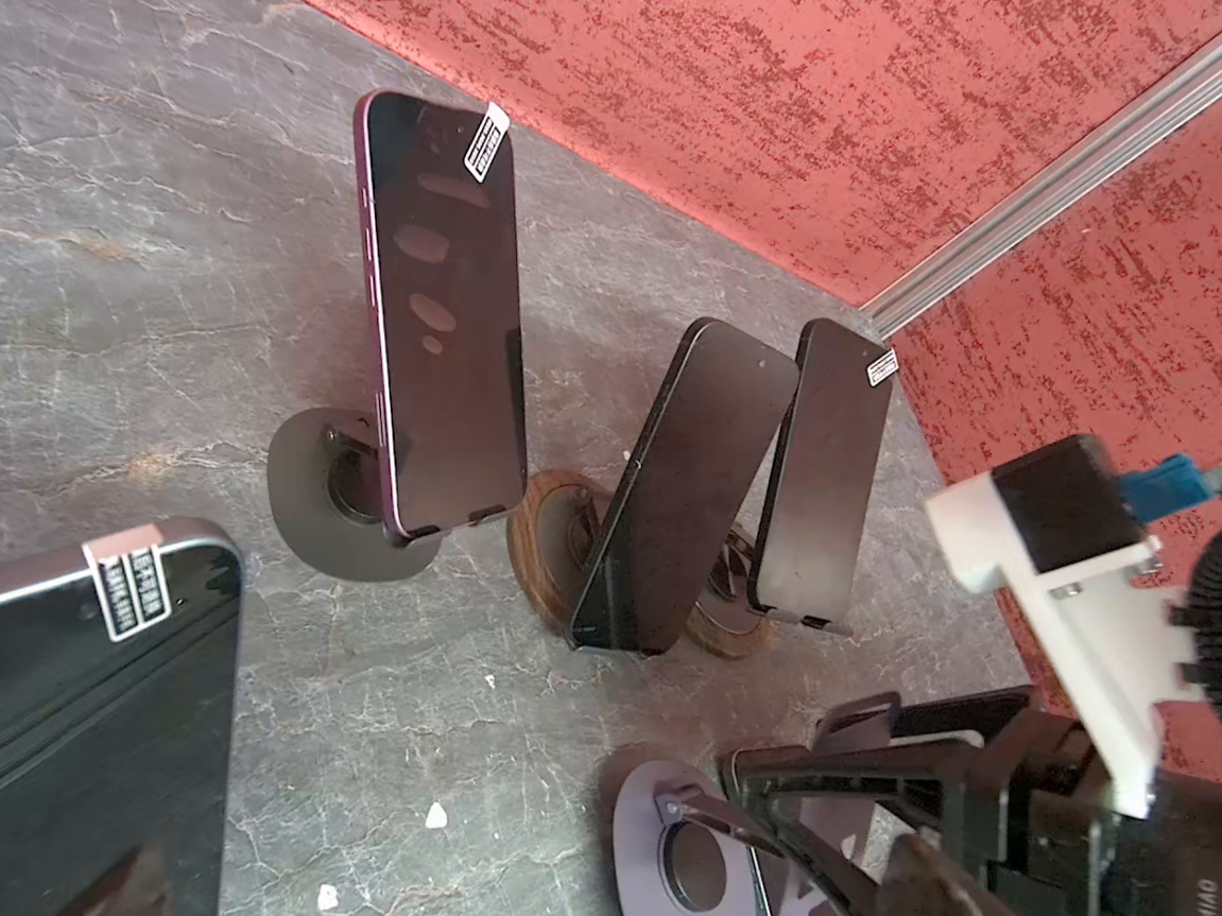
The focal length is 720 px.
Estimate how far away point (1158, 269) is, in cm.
66.0
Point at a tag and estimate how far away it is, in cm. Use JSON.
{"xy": [495, 120], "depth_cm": 27.5}
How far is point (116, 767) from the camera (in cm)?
14.0
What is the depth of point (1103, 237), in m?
0.70
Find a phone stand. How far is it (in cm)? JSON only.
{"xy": [325, 491], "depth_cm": 31.5}
